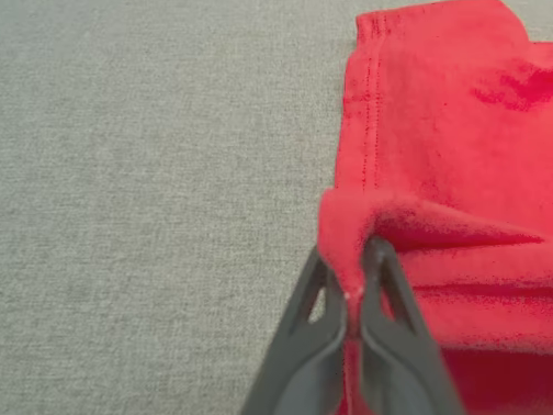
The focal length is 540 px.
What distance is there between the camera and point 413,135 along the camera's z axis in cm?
22.3

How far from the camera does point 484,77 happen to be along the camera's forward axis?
9.51 inches

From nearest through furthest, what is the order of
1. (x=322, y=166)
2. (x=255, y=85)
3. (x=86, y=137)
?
(x=322, y=166) < (x=86, y=137) < (x=255, y=85)

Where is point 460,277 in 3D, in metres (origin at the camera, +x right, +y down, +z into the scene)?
(0.037, 0.014, 0.105)

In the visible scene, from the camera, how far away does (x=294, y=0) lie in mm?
366

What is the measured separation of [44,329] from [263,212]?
85 mm

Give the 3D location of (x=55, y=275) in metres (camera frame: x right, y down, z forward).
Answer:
(-0.076, 0.024, 0.194)

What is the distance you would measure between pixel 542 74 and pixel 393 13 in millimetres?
88

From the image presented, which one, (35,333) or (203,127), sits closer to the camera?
(35,333)

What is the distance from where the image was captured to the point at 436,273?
106 mm

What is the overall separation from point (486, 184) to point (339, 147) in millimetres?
64

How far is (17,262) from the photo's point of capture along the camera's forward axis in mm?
199

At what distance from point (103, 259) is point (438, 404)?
0.155 m

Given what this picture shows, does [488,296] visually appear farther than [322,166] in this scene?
No

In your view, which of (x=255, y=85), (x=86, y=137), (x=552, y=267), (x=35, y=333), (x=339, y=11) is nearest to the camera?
(x=552, y=267)

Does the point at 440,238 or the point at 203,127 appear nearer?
the point at 440,238

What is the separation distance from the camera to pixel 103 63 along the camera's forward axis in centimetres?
30.4

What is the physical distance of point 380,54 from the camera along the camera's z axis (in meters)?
0.270

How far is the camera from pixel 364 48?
0.279 metres

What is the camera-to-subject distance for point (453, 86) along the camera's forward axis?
0.239 metres

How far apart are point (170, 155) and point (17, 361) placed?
103 millimetres

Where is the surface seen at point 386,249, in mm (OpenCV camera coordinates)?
(21, 8, 102)

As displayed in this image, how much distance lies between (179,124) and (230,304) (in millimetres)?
106
